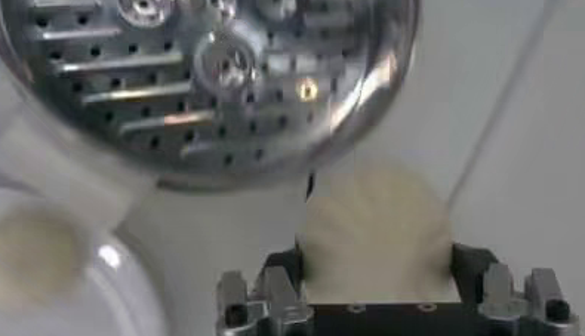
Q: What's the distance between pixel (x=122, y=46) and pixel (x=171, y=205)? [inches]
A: around 7.6 in
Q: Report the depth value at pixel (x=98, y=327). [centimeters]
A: around 48.2 cm
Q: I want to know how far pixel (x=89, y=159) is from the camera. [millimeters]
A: around 308 mm
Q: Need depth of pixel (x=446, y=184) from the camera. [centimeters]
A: around 61.9 cm
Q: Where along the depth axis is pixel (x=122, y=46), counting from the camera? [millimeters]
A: around 370 mm
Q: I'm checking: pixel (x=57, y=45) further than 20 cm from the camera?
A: yes
